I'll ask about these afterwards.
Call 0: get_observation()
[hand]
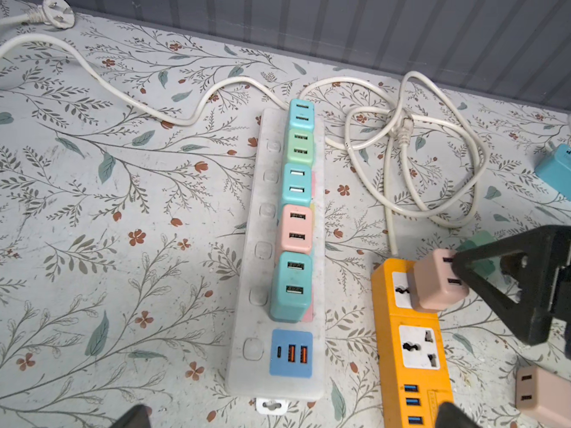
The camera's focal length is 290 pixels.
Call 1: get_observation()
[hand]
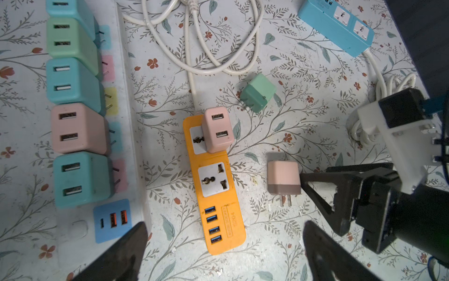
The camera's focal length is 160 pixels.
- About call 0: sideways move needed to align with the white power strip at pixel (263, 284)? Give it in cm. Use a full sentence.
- Laterally, the white power strip at pixel (263, 284) lies away from the gripper tips by 2.4 centimetres left.
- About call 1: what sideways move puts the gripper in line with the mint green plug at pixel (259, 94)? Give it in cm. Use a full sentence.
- Relative to the jaws, the side-to-side position of the mint green plug at pixel (259, 94) is 5.4 centimetres right.
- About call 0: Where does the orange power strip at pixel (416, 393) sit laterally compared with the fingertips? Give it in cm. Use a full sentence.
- In the left-right direction, the orange power strip at pixel (416, 393) is displaced from the claw by 10.2 centimetres right.
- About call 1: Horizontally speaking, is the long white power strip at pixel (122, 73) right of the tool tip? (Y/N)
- N.
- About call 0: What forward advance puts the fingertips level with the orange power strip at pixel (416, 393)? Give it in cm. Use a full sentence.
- The orange power strip at pixel (416, 393) lies ahead of the gripper tips, along the gripper axis, by 10.0 centimetres.
